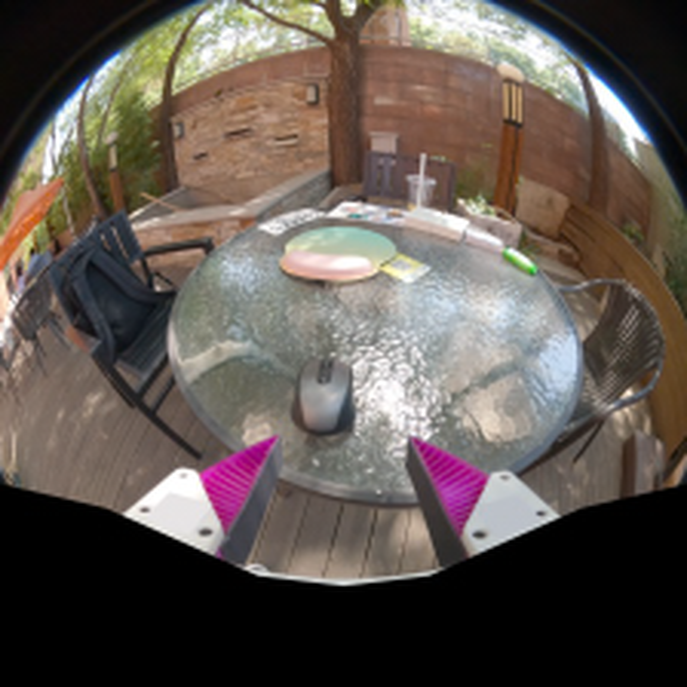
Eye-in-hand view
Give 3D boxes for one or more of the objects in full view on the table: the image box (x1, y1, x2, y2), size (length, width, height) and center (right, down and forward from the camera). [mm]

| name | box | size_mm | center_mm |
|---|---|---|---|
| gray computer mouse | [291, 359, 356, 436] | [75, 57, 33] | [-16, 54, 262] |

